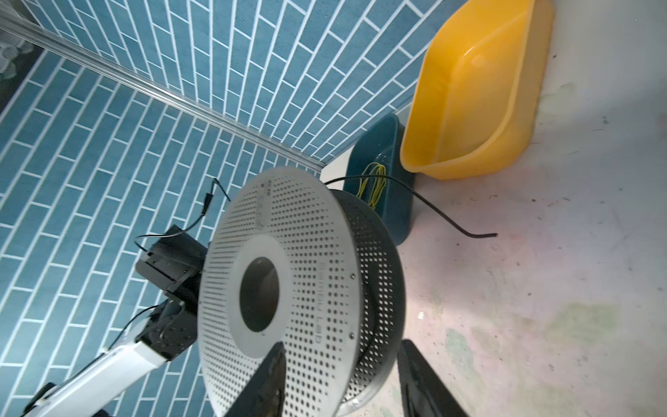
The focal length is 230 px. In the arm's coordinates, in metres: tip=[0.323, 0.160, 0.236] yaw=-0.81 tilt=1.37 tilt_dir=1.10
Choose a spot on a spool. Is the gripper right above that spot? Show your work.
Spool: at (289, 288)
Going straight down, the gripper lands at: (578, 388)
Gap right in the picture: about -0.061 m
Gap up in the picture: about 0.050 m
Picture right, in the arm's axes = (cos(yaw), sin(yaw)) = (cos(-0.81), sin(-0.81)) = (0.689, -0.724)
Picture up, in the arm's axes = (-sin(yaw), cos(yaw)) = (0.724, 0.689)
Move = gap right * picture right + gap up * picture up = -0.061 * (0.689, -0.724) + 0.050 * (0.724, 0.689) = (-0.006, 0.079) m
New position = tip + move = (0.323, 0.160) + (-0.006, 0.079) = (0.317, 0.239) m
Length of the move = sqrt((-0.006)^2 + 0.079^2) = 0.079 m
Lined up (within 0.02 m)? 0.079 >= 0.02, so no
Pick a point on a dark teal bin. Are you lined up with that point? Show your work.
Dark teal bin: at (397, 217)
Going straight down, the gripper lands at: (578, 388)
Gap right in the picture: about -0.105 m
Gap up in the picture: about 0.225 m
Picture right, in the arm's axes = (cos(yaw), sin(yaw)) = (cos(-0.81), sin(-0.81)) = (0.689, -0.724)
Picture up, in the arm's axes = (-sin(yaw), cos(yaw)) = (0.724, 0.689)
Move = gap right * picture right + gap up * picture up = -0.105 * (0.689, -0.724) + 0.225 * (0.724, 0.689) = (0.091, 0.231) m
New position = tip + move = (0.323, 0.160) + (0.091, 0.231) = (0.414, 0.391) m
Length of the move = sqrt(0.091^2 + 0.231^2) = 0.248 m
Lined up (within 0.02 m)? 0.248 >= 0.02, so no
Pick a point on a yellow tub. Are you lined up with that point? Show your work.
Yellow tub: at (469, 89)
Going straight down, the gripper lands at: (578, 388)
Gap right in the picture: about 0.065 m (as if seen from straight overhead; perspective puts the point's pixel left of the landing spot)
Gap up in the picture: about 0.360 m
Picture right, in the arm's axes = (cos(yaw), sin(yaw)) = (cos(-0.81), sin(-0.81)) = (0.689, -0.724)
Picture up, in the arm's axes = (-sin(yaw), cos(yaw)) = (0.724, 0.689)
Move = gap right * picture right + gap up * picture up = 0.065 * (0.689, -0.724) + 0.360 * (0.724, 0.689) = (0.305, 0.201) m
New position = tip + move = (0.323, 0.160) + (0.305, 0.201) = (0.628, 0.361) m
Length of the move = sqrt(0.305^2 + 0.201^2) = 0.365 m
Lined up (within 0.02 m)? 0.365 >= 0.02, so no
